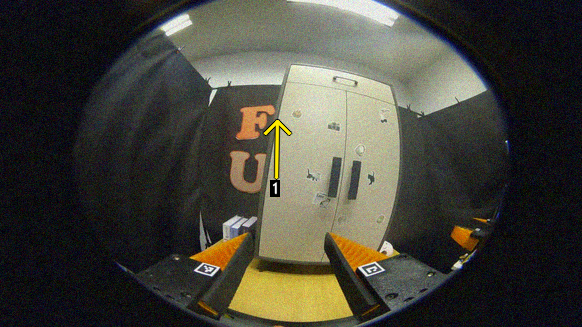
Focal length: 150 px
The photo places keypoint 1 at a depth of fifty-one centimetres.
